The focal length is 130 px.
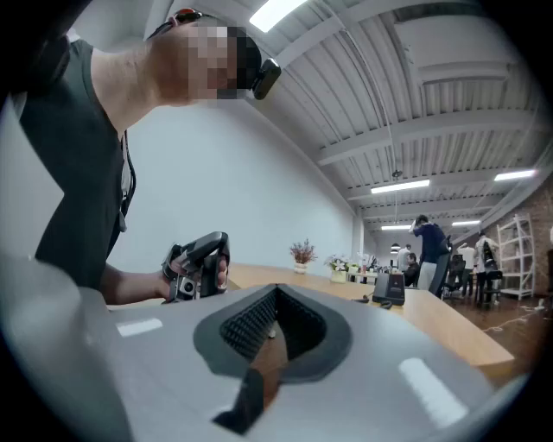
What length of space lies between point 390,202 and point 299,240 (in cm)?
385.3

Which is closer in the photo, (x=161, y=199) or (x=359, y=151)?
(x=161, y=199)

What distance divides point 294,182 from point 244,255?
133.6 cm

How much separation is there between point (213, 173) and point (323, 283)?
4.337 ft

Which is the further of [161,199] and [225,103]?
[225,103]

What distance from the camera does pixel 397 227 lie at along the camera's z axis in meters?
3.81

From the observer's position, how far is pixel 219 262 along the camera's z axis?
0.22 m

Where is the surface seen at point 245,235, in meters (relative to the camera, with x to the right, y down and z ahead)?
(-0.351, 0.168, 1.396)

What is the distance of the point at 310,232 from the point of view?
2.25m

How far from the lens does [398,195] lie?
3.07 m

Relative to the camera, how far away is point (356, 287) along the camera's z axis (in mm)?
601

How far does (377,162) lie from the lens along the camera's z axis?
2.29 metres

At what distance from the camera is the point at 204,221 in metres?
1.11

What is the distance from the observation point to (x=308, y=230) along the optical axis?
220.8cm

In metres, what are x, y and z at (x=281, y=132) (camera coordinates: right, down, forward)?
(0.050, -1.335, 1.772)

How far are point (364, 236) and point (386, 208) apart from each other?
1.31 meters

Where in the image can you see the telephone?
(388, 289)
